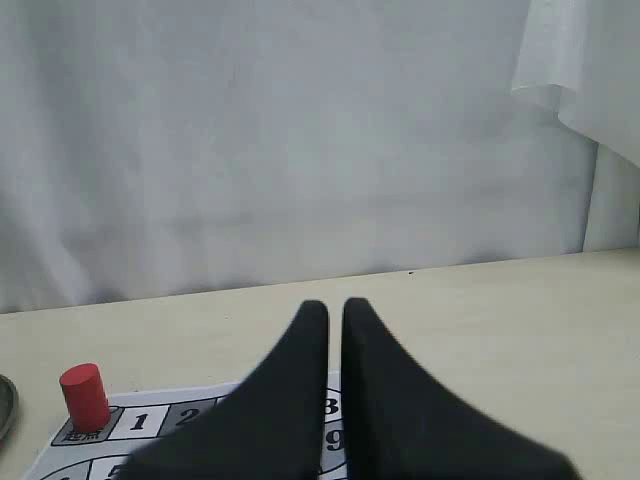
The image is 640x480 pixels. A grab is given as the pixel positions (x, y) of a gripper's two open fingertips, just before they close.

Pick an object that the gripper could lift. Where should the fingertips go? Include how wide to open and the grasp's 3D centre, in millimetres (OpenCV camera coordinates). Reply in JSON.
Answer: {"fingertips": [[55, 413], [116, 389]], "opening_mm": 55, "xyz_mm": [-223, 174, 477]}

